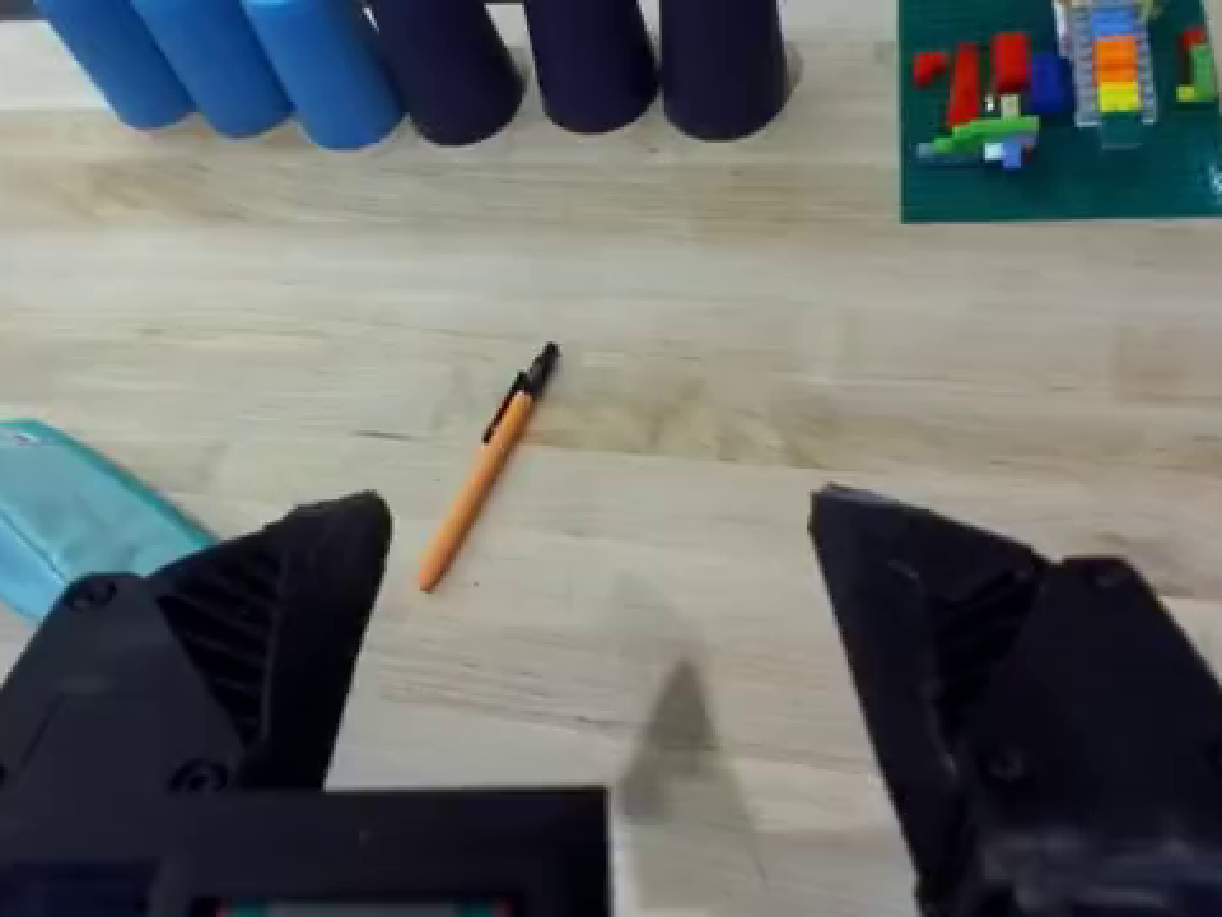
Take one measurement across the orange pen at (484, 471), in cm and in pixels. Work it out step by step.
Physical span ≈ 14.2 cm
Edge pixels: (426, 589), (547, 345)
Span in the image = √((547 − 426)² + (589 − 345)²) = 272 px
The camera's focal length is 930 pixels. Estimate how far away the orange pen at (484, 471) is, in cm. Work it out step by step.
Depth = focal length × physical span ÷ span in the image = 930 × 14.2 ÷ 272 = 48.6 cm
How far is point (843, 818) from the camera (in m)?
0.389
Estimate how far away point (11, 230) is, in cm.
62.3
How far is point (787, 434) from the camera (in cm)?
46.1
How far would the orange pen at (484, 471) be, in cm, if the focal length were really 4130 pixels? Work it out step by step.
Depth = focal length × physical span ÷ span in the image = 4130 × 14.2 ÷ 272 = 215.6 cm
